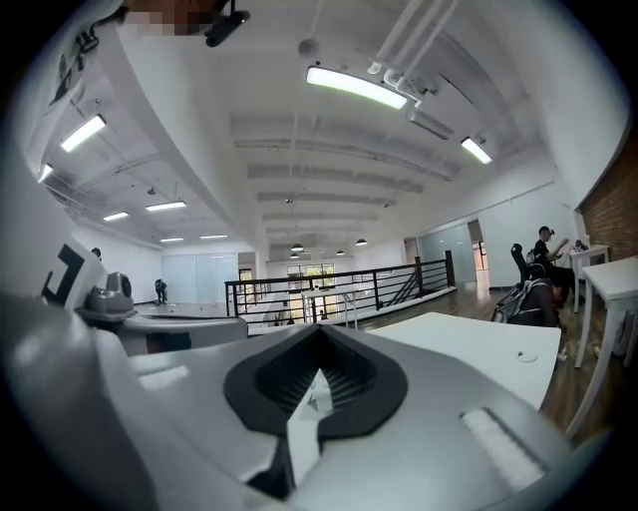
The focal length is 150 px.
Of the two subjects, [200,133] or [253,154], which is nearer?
[200,133]

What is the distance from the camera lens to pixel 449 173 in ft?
9.30

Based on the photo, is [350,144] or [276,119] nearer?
[276,119]

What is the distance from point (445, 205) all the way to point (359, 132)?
293.8 cm

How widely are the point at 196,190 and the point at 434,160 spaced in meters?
4.27

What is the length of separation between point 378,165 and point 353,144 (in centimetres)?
94.1

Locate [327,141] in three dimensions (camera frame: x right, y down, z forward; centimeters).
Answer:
(10.8, -187.7, 218.1)

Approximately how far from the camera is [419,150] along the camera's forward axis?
2.31 metres

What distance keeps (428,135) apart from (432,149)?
44.1cm

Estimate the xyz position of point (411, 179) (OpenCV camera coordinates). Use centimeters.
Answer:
(236.7, -195.0, 338.0)

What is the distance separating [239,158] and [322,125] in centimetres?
155.2

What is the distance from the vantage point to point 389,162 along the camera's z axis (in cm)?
257.5

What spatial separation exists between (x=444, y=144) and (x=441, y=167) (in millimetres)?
799

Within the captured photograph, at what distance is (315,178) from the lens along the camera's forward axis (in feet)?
10.27

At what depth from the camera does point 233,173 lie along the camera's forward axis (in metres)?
2.11

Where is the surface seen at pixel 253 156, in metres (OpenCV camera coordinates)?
(-1.225, -1.770, 2.333)

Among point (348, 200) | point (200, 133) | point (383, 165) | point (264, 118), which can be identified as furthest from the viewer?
point (348, 200)

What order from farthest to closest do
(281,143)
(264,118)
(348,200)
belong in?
(348,200) → (281,143) → (264,118)

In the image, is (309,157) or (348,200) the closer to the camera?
(309,157)

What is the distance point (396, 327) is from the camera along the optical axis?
0.52 m

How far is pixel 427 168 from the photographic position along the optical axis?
8.986ft

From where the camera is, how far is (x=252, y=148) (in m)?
2.08

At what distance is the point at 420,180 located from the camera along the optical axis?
3386 mm
